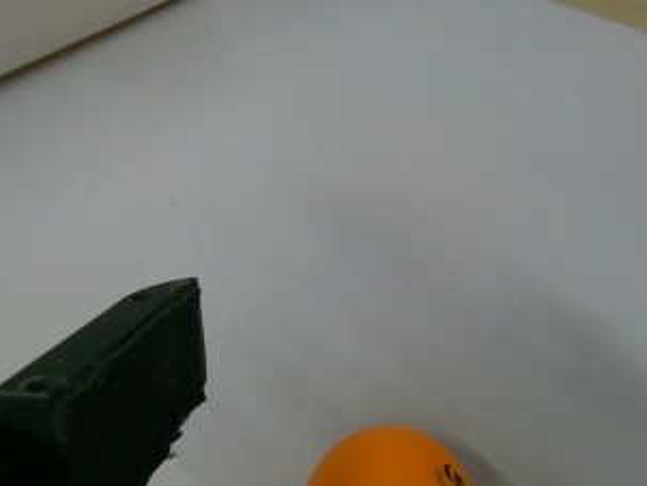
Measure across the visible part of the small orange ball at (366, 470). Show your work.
Real size ≈ 3.3 cm
Edge pixels: (314, 470), (463, 470)
Size in pixels = 463 - 314 = 149 px
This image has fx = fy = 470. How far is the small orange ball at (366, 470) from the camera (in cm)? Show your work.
Depth = focal length × real size / size in pixels = 470 × 3.3 / 149 = 10.4 cm
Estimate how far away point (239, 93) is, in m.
0.231
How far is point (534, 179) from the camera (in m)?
0.195
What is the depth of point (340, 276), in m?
0.169
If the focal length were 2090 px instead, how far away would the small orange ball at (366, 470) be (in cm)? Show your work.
Depth = focal length × real size / size in pixels = 2090 × 3.3 / 149 = 46.3 cm
